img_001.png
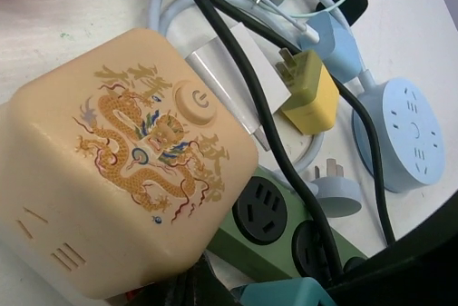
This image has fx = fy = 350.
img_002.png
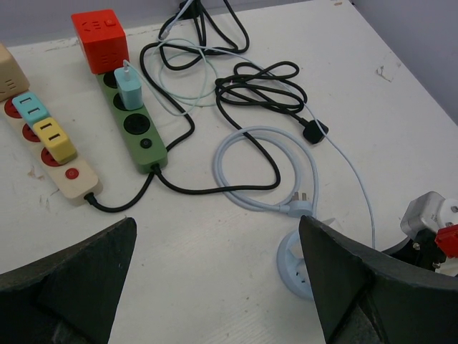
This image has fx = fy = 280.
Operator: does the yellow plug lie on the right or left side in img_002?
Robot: left
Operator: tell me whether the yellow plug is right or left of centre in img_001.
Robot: right
